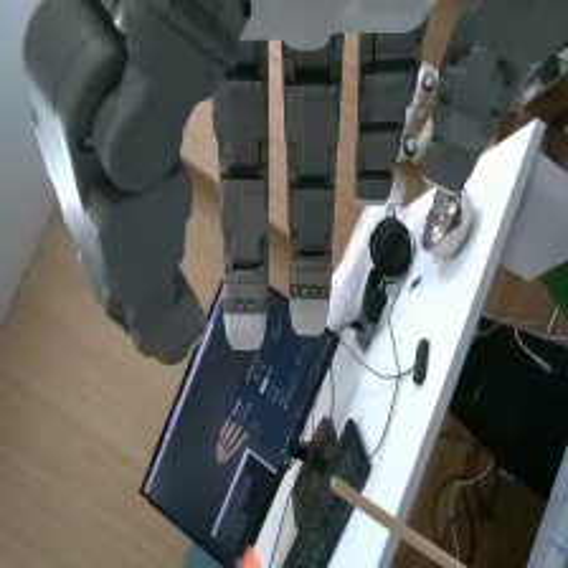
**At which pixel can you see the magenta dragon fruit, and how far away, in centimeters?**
The camera can't see the magenta dragon fruit from here.

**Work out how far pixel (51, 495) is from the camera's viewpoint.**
244 centimeters

